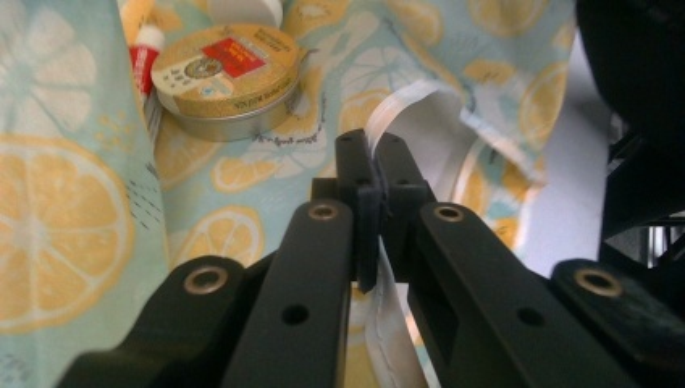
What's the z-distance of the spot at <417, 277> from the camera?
The spot at <417, 277> sits about 82 millimetres away.
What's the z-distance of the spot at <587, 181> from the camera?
The spot at <587, 181> sits about 255 millimetres away.
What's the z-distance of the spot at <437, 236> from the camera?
The spot at <437, 236> sits about 70 millimetres away.
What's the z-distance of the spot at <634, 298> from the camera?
The spot at <634, 298> sits about 56 millimetres away.
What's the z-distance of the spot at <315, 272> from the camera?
The spot at <315, 272> sits about 61 millimetres away.
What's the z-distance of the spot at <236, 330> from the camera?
The spot at <236, 330> sits about 55 millimetres away.
